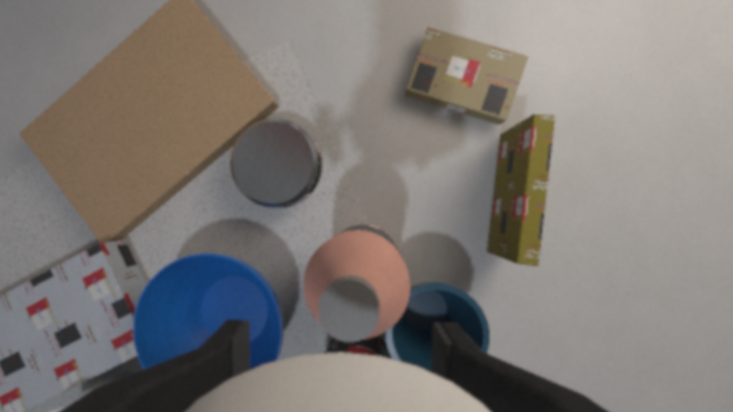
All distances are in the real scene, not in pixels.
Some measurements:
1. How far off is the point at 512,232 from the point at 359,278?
17.6 centimeters
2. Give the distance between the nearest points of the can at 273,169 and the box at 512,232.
17.1 centimeters
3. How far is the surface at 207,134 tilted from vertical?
90 degrees
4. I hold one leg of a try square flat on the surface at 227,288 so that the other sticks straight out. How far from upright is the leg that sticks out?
1 degree
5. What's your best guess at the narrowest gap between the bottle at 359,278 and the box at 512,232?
8.6 centimeters
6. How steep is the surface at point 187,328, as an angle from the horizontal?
54 degrees
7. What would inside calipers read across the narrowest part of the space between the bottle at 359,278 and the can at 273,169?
4.9 centimeters
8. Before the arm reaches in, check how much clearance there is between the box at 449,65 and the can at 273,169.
10.1 centimeters
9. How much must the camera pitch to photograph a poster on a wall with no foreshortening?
88 degrees
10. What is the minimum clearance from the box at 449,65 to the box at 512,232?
0.9 centimeters
